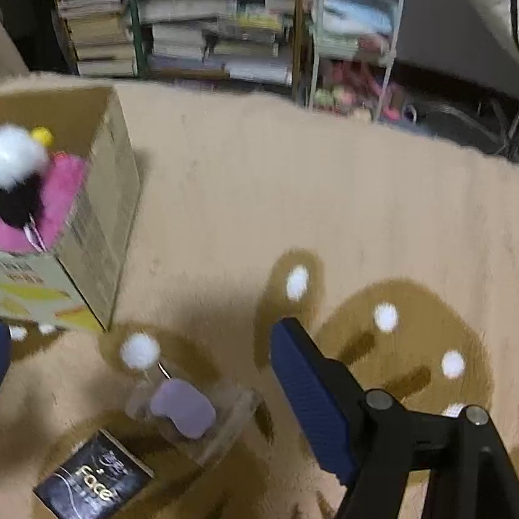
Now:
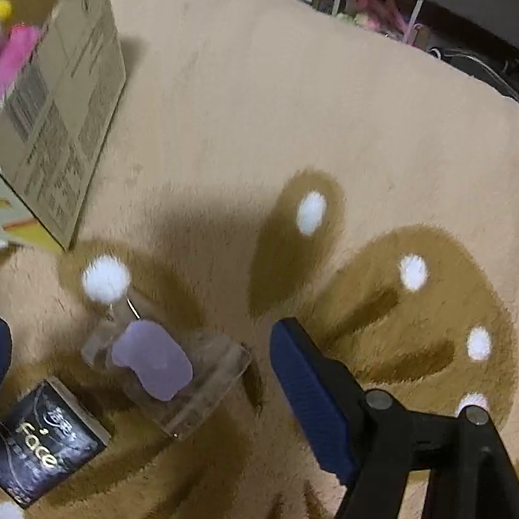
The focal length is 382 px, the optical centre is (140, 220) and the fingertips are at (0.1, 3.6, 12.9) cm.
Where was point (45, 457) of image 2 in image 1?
[102, 492]
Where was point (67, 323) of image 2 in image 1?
[111, 387]
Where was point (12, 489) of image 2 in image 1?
out of view
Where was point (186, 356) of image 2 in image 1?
[209, 402]
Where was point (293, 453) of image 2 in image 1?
[303, 469]
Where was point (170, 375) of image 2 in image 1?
[198, 419]
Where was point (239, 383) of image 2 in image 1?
[252, 420]
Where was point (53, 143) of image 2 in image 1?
[96, 248]
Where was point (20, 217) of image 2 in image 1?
[72, 306]
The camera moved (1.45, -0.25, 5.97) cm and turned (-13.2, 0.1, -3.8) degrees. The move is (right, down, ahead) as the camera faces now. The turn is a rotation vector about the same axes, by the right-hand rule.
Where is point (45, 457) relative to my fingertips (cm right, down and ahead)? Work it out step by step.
Match in image 1: (102, 492)
Lens distortion: too large to triangulate
Depth by eye ≈ 15.8 cm
Right of the camera ≈ -4.7 cm
Down from the camera ≈ 11.7 cm
From the fingertips = (right, down, depth) − fingertips = (-4.7, 11.7, 15.8) − (0.1, 3.6, 12.9) = (-4.8, 8.1, 2.9) cm
Would closing now pinch that exact spot? no
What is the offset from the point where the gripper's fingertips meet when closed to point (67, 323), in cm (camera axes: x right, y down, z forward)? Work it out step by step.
Match in image 1: (111, 387)
Lens distortion: large, but it mostly cancels out here
Without the rotation = (111, 387) rotated by (13.2, -0.1, 3.8) degrees = (105, 288)
Disparity in x = 105 − 67 = 38 px
Pixels from centre = 105 − 140 = -35 px
Depth = (focal length × move right − pixels from centre × move ahead) ÷ disparity = (382 × 1.45 − (-35) × 5.97) ÷ 38 = (553.9 − (-208.95)) ÷ 38 = 762.85 ÷ 38 = 20.1 cm
Right of the camera ≈ -4.0 cm
Down from the camera ≈ 5.7 cm
From the fingertips = (right, down, depth) − fingertips = (-4.0, 5.7, 20.1) − (0.1, 3.6, 12.9) = (-4.1, 2.1, 7.2) cm
Would closing now pinch that exact spot? no
